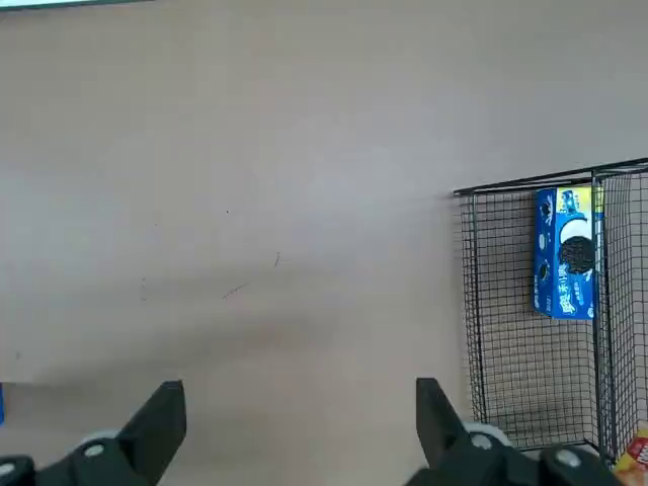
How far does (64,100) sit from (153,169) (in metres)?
0.15

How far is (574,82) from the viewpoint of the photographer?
1.821 ft

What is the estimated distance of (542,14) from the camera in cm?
54.8

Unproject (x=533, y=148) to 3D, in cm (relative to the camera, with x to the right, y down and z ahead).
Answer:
(29.8, -13.8, 55.9)

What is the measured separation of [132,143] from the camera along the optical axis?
546mm

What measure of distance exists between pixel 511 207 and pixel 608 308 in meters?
0.19

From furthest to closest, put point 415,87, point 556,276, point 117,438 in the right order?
point 415,87
point 556,276
point 117,438

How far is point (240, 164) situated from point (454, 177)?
30.4 cm

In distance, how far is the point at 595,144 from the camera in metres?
0.56

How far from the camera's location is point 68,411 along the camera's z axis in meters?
0.57

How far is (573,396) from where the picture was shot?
22.88 inches

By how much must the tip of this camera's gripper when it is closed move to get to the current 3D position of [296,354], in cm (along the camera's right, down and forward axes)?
(-3.4, 10.6, 41.5)

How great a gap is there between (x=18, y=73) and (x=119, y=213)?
0.23 meters

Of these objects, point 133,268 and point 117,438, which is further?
point 133,268

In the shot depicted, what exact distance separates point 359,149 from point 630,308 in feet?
1.52

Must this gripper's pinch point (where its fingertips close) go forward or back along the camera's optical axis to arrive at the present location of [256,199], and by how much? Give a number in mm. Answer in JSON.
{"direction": "forward", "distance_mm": 399}

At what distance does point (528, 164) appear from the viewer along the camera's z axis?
22.07 inches

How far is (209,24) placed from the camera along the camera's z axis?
0.54 metres

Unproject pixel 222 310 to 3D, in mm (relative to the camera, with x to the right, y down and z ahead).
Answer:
(-148, 95, 564)

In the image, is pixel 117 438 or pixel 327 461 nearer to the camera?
pixel 117 438

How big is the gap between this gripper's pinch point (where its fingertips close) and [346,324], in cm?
42.0

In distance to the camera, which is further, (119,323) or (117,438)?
(119,323)

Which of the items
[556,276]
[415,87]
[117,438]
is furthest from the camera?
[415,87]

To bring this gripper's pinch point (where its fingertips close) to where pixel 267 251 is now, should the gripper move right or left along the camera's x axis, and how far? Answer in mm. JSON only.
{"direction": "left", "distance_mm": 74}

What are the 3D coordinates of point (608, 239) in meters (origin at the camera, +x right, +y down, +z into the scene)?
(0.405, -0.008, 0.557)

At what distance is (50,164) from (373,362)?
1.769ft

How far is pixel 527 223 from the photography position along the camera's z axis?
0.56 m
